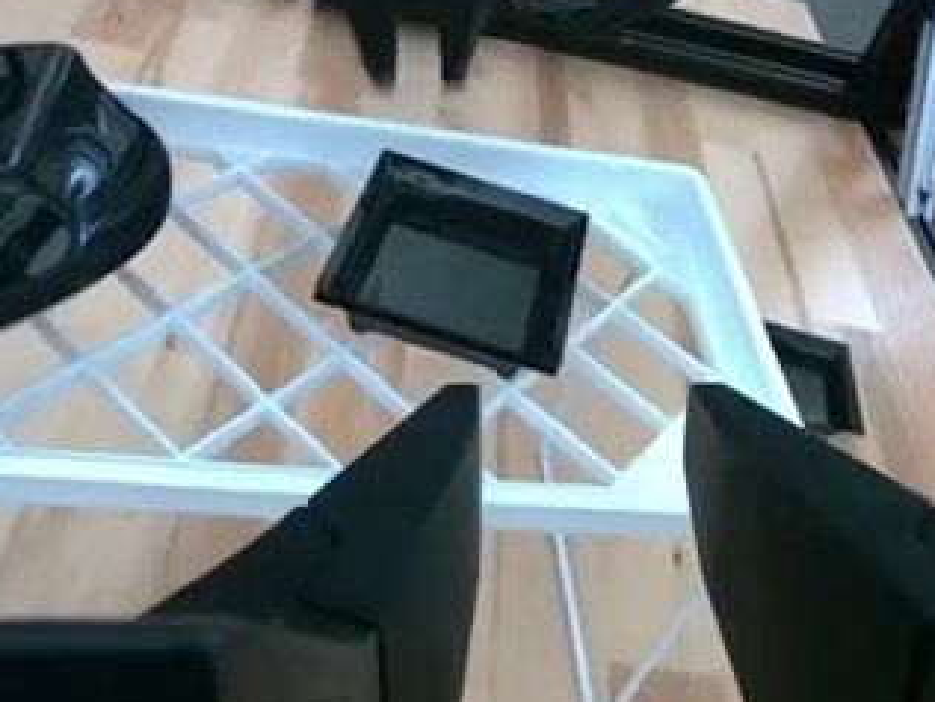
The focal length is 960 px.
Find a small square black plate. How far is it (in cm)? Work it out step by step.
Position in the image: (448, 276)
Endpoints: (342, 231), (571, 302)
Size in pixels = sqrt((571 - 342)^2 + (302 - 231)^2) = 240 px
True size ≈ 6.4 cm
Depth = focal length * true size / size in pixels = 960 * 6.4 / 240 = 25.6 cm
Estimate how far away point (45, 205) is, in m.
0.220
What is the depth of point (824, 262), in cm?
57.8
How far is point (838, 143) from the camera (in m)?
0.686
